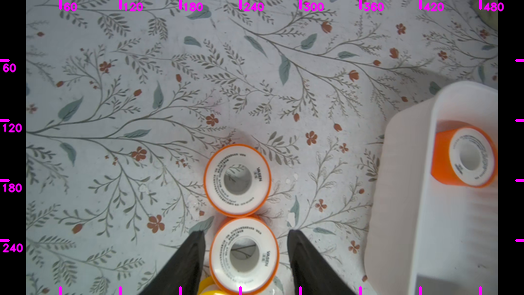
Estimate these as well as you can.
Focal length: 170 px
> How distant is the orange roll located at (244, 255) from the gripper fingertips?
Around 4.4 in
